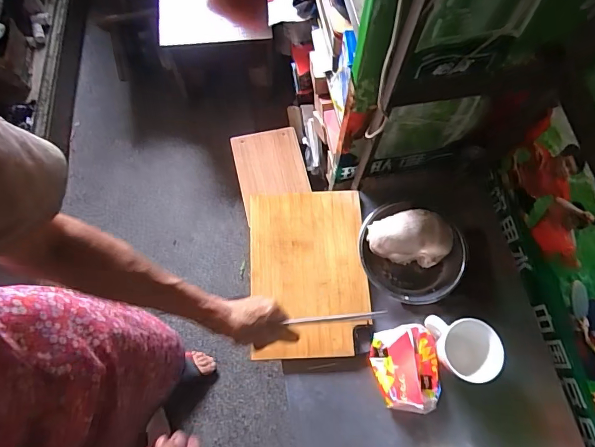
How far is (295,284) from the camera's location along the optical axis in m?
0.80

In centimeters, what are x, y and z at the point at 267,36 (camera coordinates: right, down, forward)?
(-9.0, -55.5, 121.9)

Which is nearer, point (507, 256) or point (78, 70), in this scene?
point (507, 256)

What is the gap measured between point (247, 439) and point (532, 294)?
847mm

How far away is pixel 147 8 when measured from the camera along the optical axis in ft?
4.84

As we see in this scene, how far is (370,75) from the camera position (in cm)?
63.3

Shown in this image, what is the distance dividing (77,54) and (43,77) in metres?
0.22

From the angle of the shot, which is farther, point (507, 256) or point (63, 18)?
point (63, 18)

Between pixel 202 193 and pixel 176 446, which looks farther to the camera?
pixel 202 193

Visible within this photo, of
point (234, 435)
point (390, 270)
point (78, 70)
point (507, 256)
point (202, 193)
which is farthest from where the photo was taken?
point (78, 70)

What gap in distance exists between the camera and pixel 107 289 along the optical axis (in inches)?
17.19

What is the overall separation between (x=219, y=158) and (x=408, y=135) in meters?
0.76

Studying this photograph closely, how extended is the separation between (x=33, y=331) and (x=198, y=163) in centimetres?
107.4

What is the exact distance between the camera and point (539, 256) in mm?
842

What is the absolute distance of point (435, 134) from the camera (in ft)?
2.86

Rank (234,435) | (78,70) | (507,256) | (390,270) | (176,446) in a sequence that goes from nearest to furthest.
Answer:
(176,446) < (390,270) < (507,256) < (234,435) < (78,70)

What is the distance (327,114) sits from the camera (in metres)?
1.00

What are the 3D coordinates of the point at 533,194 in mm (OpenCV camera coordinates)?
(461, -56, 800)

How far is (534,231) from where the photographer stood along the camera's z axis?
839 millimetres

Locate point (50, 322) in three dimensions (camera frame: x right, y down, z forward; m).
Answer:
(-0.279, 0.112, 0.463)

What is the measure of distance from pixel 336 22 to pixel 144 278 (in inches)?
27.84

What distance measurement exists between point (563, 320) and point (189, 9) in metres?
1.36

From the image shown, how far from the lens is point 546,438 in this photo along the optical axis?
783mm
